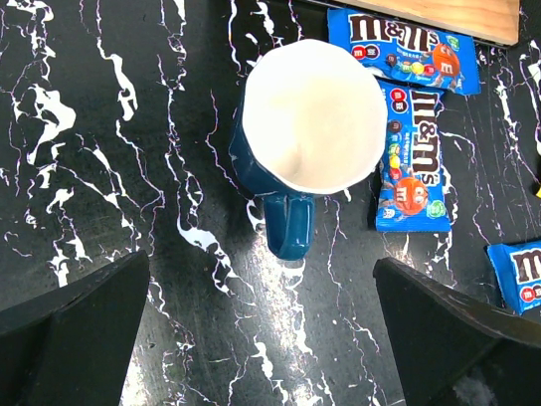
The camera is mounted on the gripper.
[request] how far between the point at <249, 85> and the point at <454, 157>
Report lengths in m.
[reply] Around 0.239 m, point to point.
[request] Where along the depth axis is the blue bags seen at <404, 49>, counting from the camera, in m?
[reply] It's 0.329 m away.
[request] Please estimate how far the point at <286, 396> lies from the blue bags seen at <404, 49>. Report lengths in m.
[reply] I get 0.301 m.
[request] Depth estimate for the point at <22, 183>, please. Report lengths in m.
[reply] 0.273 m, roughly.
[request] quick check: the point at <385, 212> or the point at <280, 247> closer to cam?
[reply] It's the point at <280, 247>.
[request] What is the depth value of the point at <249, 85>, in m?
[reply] 0.201 m, roughly.
